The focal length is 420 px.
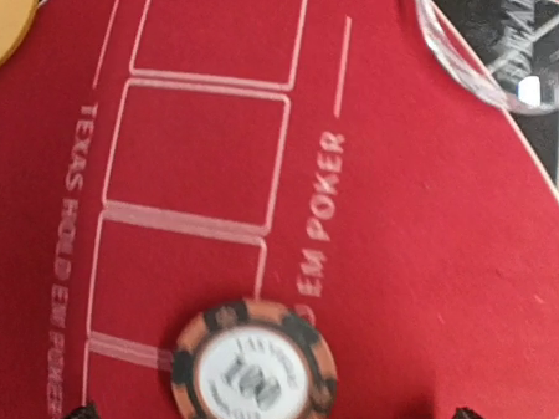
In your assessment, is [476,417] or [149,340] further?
[149,340]

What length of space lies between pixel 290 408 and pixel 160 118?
0.265ft

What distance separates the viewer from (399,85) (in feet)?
0.341

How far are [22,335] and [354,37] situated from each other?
0.128 meters

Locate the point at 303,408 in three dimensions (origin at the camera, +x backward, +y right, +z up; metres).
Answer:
(-0.093, 0.006, -0.048)

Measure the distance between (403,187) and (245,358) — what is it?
0.057 m

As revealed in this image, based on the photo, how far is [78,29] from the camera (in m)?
0.109

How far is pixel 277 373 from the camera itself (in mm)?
93

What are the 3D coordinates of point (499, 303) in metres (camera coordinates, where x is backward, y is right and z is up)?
(-0.100, 0.060, -0.025)

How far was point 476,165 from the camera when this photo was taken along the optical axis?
0.336 feet

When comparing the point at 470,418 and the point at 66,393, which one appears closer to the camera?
the point at 470,418

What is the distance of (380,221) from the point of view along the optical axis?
0.338 feet

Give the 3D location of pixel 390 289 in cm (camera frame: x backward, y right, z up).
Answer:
(-10.2, 2.8, -2.0)

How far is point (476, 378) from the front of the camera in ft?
0.328

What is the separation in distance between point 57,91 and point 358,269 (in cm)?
9.9

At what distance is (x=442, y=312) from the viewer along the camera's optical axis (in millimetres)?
101

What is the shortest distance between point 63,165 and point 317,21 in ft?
0.265

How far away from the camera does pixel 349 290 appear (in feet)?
0.336

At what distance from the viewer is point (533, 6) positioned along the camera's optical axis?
9.9 cm
